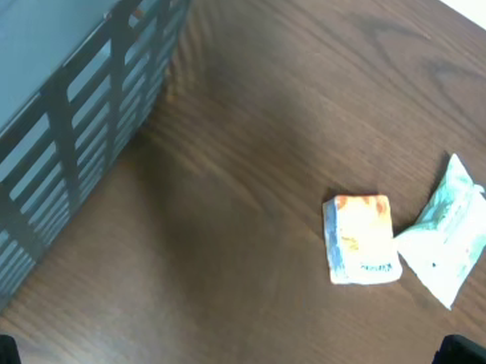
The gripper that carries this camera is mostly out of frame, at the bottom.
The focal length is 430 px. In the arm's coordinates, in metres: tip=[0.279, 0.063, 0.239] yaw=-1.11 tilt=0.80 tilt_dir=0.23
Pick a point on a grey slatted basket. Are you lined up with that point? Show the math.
Grey slatted basket: pixel (109, 73)
Where the gripper would land, going straight down: (143, 352)
Gap right in the image ≈ -0.034 m
Gap up in the image ≈ 0.111 m
Image right, in the arm's axes = (cos(yaw), sin(yaw)) = (cos(-1.11), sin(-1.11)) = (0.445, -0.896)
Image up, in the arm's axes = (-sin(yaw), cos(yaw)) = (0.896, 0.445)
Move = gap right × image right + gap up × image up = -0.034 × (0.445, -0.896) + 0.111 × (0.896, 0.445) = (0.084, 0.080) m
Target = tip + move = (0.279, 0.063) + (0.084, 0.080) = (0.363, 0.143) m
Distance to move = √(0.084² + 0.080²) = 0.116 m
Lined up (within 0.02 m)? 0.116 ≥ 0.02, so no
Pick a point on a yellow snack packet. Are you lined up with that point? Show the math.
Yellow snack packet: pixel (363, 261)
Where the gripper would land, going straight down: (143, 352)
Gap right in the image ≈ 0.176 m
Gap up in the image ≈ 0.075 m
Image right, in the arm's axes = (cos(yaw), sin(yaw)) = (cos(-1.11), sin(-1.11)) = (0.445, -0.896)
Image up, in the arm's axes = (-sin(yaw), cos(yaw)) = (0.896, 0.445)
Move = gap right × image right + gap up × image up = 0.176 × (0.445, -0.896) + 0.075 × (0.896, 0.445) = (0.146, -0.124) m
Target = tip + move = (0.279, 0.063) + (0.146, -0.124) = (0.425, -0.061) m
Distance to move = √(0.146² + (-0.124)²) = 0.192 m
Lined up (within 0.02 m)? 0.192 ≥ 0.02, so no
